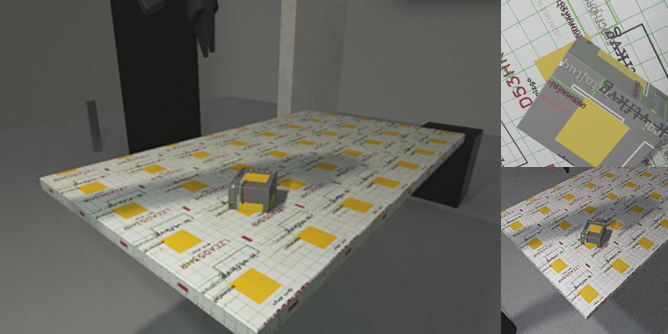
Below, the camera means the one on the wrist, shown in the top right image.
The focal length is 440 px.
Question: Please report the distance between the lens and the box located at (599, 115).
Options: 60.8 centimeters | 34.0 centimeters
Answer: 34.0 centimeters

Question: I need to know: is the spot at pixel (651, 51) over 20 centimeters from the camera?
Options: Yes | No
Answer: Yes

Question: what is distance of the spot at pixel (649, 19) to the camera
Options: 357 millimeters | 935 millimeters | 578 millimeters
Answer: 357 millimeters

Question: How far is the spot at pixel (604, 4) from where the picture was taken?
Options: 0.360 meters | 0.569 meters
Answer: 0.360 meters

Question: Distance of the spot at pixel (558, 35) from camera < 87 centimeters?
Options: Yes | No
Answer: Yes

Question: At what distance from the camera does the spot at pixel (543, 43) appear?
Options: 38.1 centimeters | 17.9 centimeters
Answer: 38.1 centimeters

